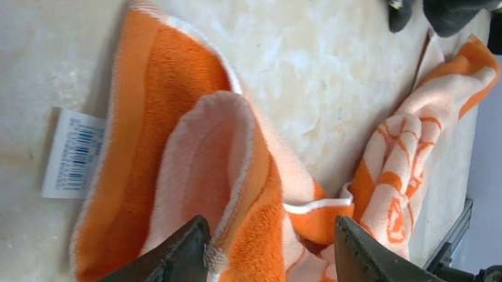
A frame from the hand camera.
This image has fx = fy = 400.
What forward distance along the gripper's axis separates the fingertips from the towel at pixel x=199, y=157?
Approx. 0.037 m.
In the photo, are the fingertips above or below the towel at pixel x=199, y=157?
Below.
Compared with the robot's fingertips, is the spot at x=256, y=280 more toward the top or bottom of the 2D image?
Bottom.
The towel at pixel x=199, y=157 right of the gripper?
No.
